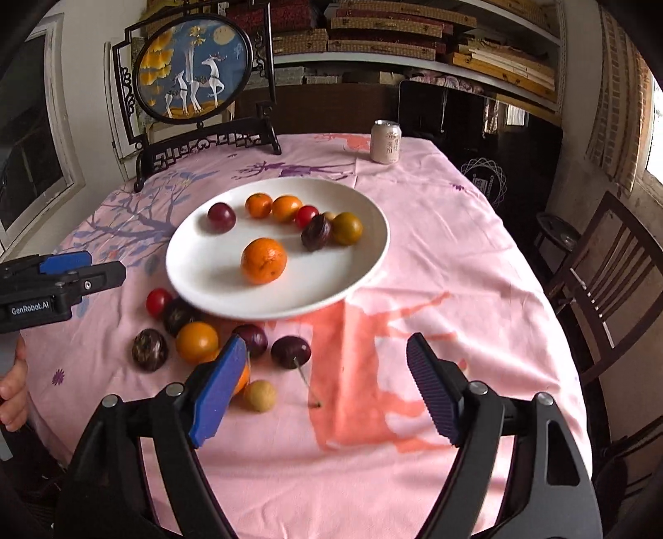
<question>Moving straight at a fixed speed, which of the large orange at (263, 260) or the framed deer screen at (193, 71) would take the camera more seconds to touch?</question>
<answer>the framed deer screen</answer>
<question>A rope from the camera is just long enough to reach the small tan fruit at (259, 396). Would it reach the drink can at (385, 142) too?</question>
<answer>no</answer>
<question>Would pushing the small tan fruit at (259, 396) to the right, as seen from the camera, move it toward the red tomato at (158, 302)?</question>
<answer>no</answer>
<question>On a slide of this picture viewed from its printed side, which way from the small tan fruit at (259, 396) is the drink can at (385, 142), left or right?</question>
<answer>right</answer>
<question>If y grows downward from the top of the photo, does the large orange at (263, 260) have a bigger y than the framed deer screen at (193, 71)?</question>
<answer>yes</answer>
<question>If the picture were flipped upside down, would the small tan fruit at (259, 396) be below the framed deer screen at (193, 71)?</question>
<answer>no</answer>
